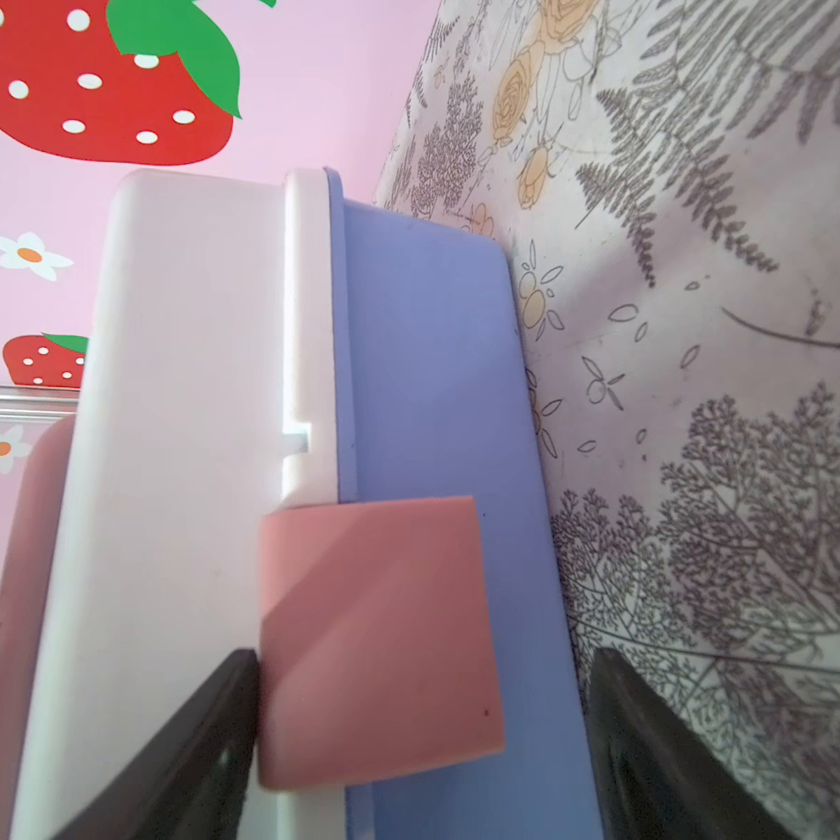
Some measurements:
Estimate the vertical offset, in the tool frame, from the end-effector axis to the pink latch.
Up 0.4 cm
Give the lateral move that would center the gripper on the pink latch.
Left 0.8 cm
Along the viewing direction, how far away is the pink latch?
9.7 cm
